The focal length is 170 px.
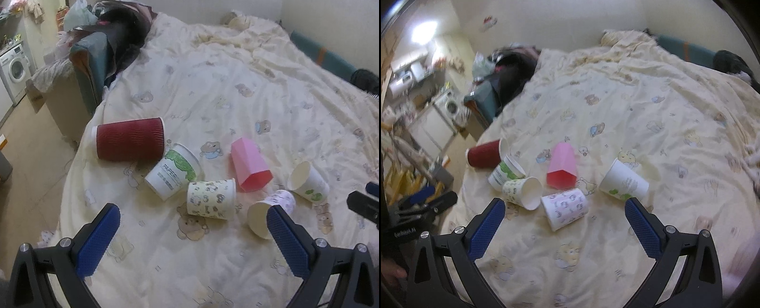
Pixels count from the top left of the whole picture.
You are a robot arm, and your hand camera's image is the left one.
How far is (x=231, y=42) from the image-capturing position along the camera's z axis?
94.0cm

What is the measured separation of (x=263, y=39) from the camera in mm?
962

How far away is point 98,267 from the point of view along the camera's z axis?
181 millimetres

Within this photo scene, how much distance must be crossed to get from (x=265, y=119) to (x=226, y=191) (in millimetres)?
300

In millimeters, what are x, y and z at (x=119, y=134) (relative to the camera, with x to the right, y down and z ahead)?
(-116, -33, 271)

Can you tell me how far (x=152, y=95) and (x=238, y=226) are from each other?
0.374m

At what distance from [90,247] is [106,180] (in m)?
0.234

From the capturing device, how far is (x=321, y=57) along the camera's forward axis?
2.848 ft

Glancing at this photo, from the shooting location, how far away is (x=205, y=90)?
0.513m

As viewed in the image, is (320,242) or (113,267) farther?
(113,267)

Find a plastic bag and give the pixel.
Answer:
(79, 14)

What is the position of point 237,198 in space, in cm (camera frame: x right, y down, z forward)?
(8.8, 8.1, 30.1)

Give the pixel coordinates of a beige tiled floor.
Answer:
(32,155)

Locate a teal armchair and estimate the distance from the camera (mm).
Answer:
[90, 59], 387 mm

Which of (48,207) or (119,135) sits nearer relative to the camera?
(119,135)

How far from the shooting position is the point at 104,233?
3.32 inches

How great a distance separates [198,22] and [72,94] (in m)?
1.234

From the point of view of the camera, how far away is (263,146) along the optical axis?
38.7cm

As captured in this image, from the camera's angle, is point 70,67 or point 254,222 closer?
point 254,222

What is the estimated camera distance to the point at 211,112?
451 mm

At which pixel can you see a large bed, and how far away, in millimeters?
[248, 94], 518 millimeters

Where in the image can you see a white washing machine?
[14, 69]
